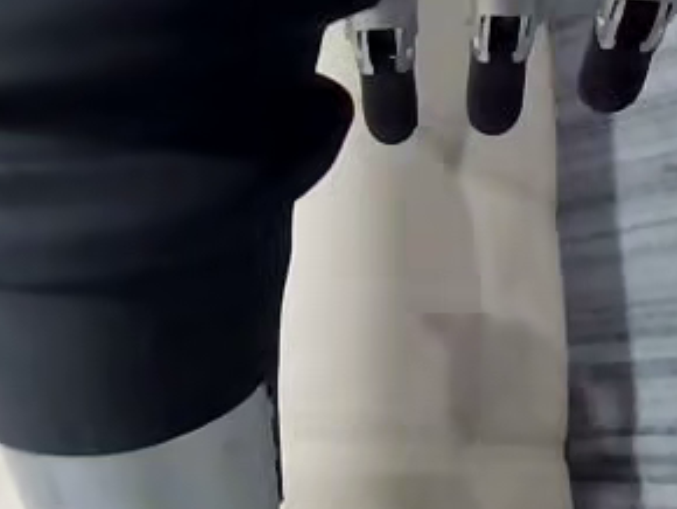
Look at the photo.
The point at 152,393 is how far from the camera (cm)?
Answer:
It's roughly 6.7cm from the lens.
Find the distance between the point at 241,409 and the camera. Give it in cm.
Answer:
Estimated at 7.4cm.
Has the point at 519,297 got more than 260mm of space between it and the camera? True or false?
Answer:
true
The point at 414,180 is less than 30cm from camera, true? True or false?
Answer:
false
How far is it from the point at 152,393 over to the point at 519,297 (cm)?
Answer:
Around 57.9cm, point to point.
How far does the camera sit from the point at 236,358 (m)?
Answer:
It's roughly 0.071m from the lens.
